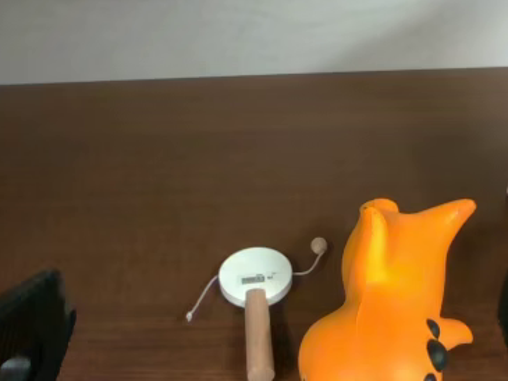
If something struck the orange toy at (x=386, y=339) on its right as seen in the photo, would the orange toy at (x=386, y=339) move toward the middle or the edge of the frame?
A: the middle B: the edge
A: the middle
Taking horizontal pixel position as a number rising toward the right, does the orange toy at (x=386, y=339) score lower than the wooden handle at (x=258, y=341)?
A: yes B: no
B: no
